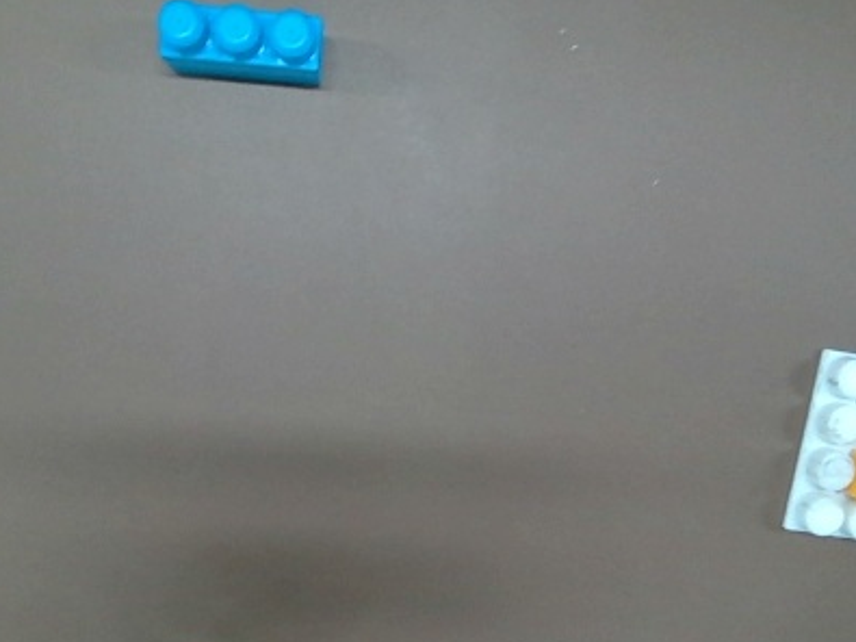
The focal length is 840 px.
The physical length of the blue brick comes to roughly 9 cm.
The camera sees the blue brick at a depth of 47 cm.
